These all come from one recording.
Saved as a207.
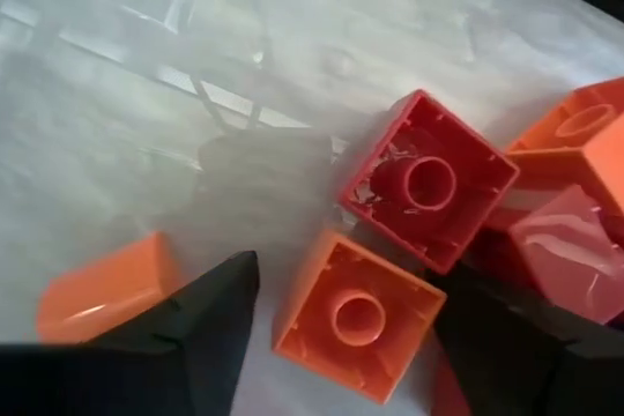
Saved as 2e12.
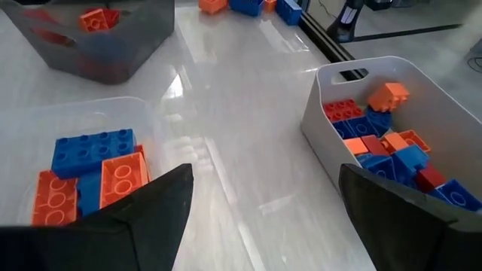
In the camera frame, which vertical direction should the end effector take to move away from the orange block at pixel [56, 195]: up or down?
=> Up.
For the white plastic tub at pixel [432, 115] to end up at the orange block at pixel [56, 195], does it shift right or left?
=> Left.
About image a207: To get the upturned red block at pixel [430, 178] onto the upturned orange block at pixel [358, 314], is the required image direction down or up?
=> Down.
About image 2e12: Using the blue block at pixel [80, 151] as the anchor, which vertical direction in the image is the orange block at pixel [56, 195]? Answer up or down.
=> Down.
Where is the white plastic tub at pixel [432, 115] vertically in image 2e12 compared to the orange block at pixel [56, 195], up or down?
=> Up.
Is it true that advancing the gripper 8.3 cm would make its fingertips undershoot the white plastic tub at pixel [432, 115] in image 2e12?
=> Yes.
